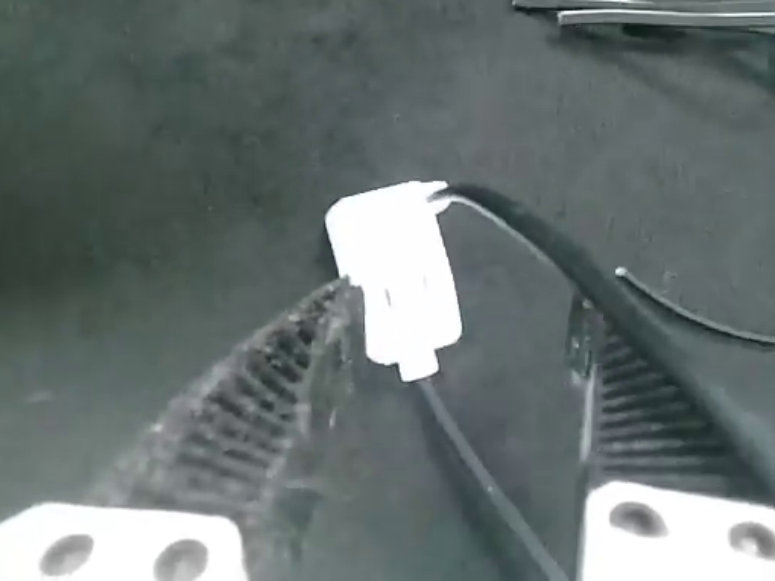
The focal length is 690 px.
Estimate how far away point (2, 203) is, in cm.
19.3
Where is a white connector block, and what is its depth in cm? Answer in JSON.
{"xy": [383, 231], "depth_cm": 20.4}
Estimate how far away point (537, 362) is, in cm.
22.8
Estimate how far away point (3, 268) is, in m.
0.190
